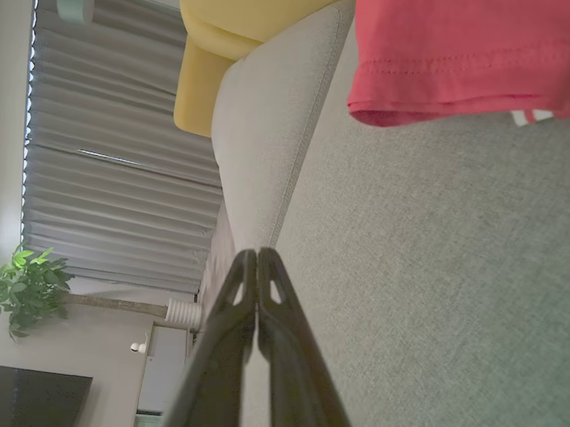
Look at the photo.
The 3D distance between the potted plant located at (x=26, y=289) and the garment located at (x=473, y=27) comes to 358 centimetres.
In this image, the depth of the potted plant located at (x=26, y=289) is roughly 278 centimetres.
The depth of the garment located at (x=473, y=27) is 13 centimetres.
